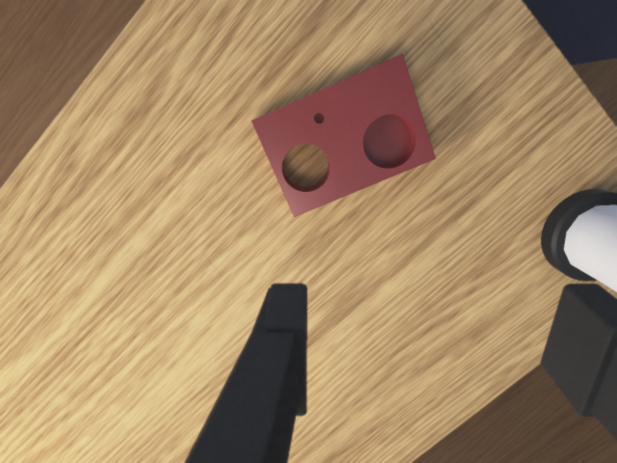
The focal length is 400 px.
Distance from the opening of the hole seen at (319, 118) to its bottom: 7 millimeters
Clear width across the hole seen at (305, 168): 42 millimeters
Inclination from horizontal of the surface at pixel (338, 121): 0°
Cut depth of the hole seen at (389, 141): 15 millimeters
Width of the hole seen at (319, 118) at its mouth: 9 millimeters
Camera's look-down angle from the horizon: 73°
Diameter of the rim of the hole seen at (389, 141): 45 millimeters
